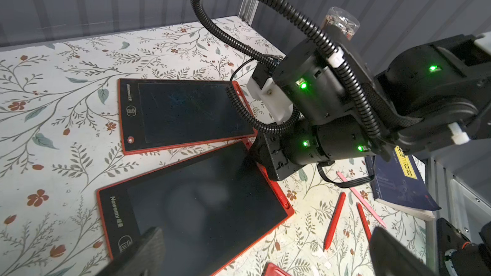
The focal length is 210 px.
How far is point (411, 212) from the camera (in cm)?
42.0
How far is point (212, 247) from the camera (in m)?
0.26
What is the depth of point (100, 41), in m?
0.40
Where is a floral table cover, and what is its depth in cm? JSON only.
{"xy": [41, 135], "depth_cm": 26.3}
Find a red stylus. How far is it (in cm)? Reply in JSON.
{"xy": [343, 195], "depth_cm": 38.6}
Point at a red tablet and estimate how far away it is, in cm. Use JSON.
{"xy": [213, 201], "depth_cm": 29.1}
